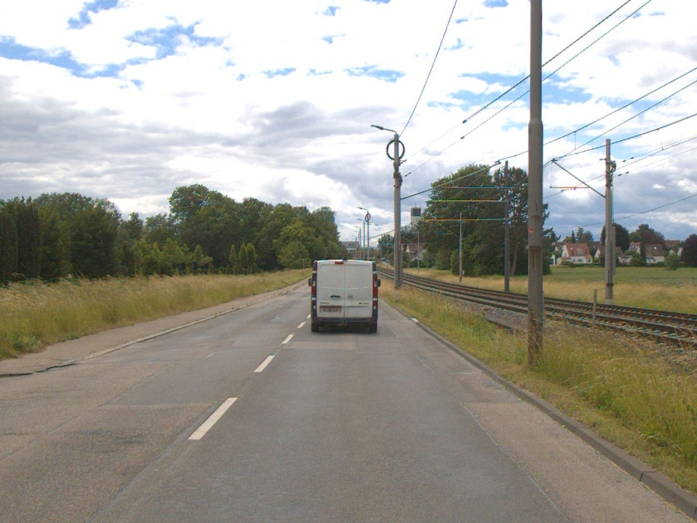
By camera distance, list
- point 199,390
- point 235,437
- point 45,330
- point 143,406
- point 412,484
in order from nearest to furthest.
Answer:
point 412,484, point 235,437, point 143,406, point 199,390, point 45,330

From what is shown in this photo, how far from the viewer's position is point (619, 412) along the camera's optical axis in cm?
919

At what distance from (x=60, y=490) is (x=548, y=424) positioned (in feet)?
16.5

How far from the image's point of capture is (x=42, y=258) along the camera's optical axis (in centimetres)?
4021

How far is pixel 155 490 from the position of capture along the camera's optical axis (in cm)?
636

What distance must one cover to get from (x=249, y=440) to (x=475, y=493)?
2.72 m

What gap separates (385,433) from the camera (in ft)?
28.3

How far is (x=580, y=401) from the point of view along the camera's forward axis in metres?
10.00

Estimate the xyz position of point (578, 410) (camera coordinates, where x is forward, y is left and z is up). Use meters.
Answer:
(9.44, -2.50, -1.55)

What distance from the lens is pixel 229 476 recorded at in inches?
269

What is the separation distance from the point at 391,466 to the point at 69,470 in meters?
2.57

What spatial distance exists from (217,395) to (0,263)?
30343 millimetres

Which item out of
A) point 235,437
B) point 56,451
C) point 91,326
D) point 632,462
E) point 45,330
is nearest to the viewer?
point 632,462

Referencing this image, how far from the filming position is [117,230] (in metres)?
46.0

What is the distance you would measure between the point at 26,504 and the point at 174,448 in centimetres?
205

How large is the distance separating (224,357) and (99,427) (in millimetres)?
8251

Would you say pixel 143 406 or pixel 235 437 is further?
pixel 143 406

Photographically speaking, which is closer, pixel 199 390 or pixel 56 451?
pixel 56 451

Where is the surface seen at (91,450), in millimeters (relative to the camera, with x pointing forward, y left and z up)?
(7853, 2293, -1610)

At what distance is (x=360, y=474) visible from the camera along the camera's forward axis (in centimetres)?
687

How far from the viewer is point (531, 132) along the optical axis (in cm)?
1294

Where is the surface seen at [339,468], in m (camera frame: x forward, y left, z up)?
(7.14, 0.08, -1.61)

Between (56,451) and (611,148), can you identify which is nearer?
(56,451)
